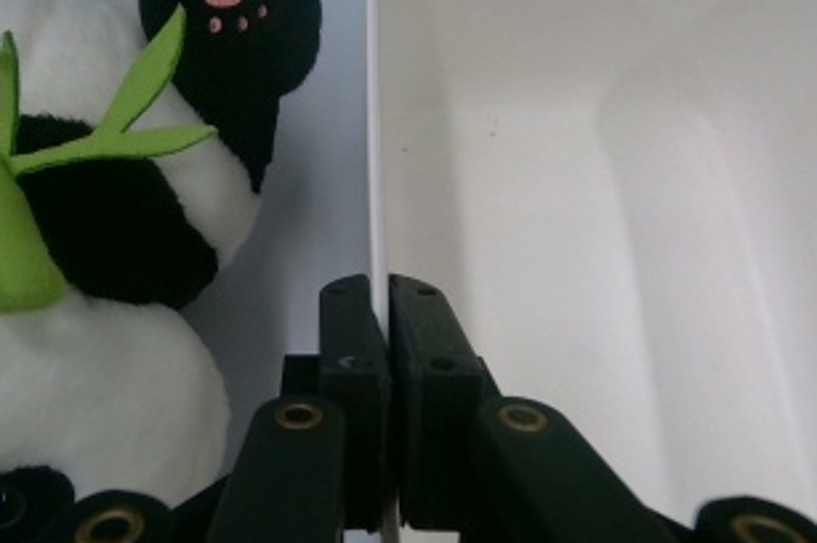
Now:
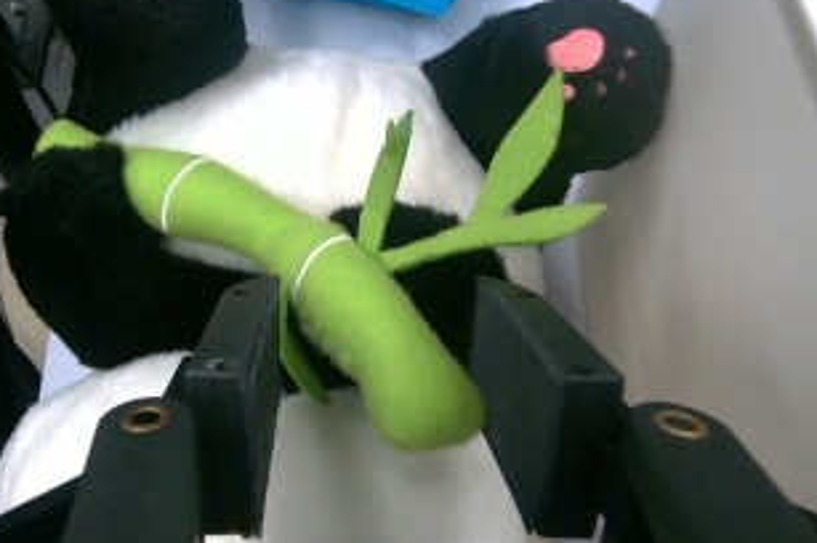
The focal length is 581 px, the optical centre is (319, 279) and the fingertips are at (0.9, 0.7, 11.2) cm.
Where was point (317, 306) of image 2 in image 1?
out of view
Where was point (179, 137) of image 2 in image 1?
out of view
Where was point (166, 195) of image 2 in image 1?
out of view
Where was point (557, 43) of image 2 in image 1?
out of view
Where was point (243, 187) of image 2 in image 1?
out of view
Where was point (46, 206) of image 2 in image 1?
out of view
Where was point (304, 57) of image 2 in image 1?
out of view
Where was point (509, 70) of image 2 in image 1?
[168, 3]
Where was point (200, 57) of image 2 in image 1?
out of view
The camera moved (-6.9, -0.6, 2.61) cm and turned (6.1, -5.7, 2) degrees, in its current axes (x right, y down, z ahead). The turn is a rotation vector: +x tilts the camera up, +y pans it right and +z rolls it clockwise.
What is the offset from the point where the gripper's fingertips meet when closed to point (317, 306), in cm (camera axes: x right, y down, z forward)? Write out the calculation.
Match in image 1: out of view, so can't triangulate
Estimated depth ≈ 10.2 cm
Right of the camera = (x − centre x) × depth ÷ focal length = (317 − 319) × 10.2 ÷ 581 = 0.0 cm
Down from the camera = (y − centre y) × depth ÷ focal length = (306 − 279) × 10.2 ÷ 581 = 0.5 cm
From the fingertips = (right, down, depth) − fingertips = (0.0, 0.5, 10.2) − (0.9, 0.7, 11.2) = (-0.9, -0.2, -1.0) cm
Between the fingers? yes
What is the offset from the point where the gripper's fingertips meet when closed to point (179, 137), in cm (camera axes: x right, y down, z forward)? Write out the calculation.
Match in image 1: out of view, so can't triangulate
Estimated depth ≈ 14.2 cm
Right of the camera = (x − centre x) × depth ÷ focal length = (179 − 319) × 14.2 ÷ 581 = -3.4 cm
Down from the camera = (y − centre y) × depth ÷ focal length = (137 − 279) × 14.2 ÷ 581 = -3.5 cm
From the fingertips = (right, down, depth) − fingertips = (-3.4, -3.5, 14.2) − (0.9, 0.7, 11.2) = (-4.3, -4.2, 3.0) cm
Between the fingers? no
